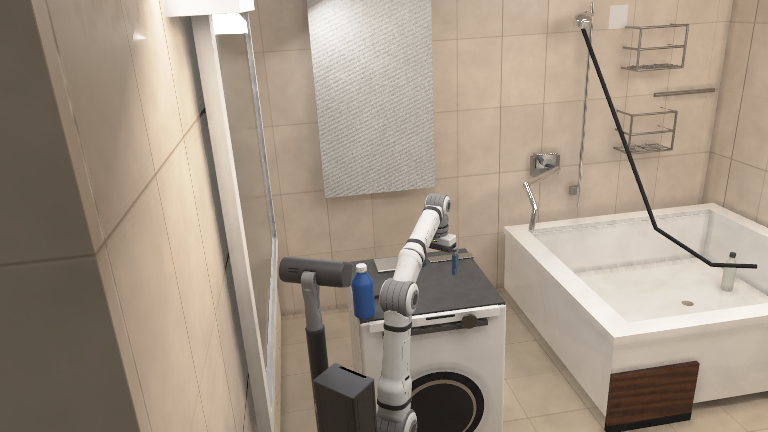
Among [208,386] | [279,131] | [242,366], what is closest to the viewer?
[208,386]

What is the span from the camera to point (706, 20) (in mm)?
3808

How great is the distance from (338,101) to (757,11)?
8.893ft

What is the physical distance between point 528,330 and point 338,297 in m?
1.325

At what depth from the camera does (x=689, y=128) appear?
4065mm

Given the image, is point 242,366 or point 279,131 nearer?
point 242,366

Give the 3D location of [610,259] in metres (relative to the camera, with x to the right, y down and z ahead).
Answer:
(1.610, 0.309, 4.051)

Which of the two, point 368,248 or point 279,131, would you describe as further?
point 368,248

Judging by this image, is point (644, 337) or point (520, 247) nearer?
point (644, 337)

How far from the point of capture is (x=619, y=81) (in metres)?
3.855

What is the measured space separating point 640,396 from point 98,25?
281.6 centimetres

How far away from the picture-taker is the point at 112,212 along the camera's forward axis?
74.2 cm

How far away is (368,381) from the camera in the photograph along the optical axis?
1424 mm

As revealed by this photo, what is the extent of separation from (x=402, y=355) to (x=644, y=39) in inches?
124.46

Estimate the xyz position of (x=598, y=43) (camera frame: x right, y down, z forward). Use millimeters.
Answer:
(1408, -1132, 3740)

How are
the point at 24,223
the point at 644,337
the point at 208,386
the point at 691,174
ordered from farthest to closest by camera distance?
the point at 691,174, the point at 644,337, the point at 208,386, the point at 24,223

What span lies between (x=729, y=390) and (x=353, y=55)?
8.838 ft

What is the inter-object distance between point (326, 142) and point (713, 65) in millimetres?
2723

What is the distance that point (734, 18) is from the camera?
3.795 meters

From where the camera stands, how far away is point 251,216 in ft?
6.835

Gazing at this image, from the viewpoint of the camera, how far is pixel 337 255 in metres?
3.955

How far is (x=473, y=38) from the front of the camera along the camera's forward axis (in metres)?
3.595

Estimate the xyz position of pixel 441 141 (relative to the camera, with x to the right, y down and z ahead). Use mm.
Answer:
(383, -496, 3794)
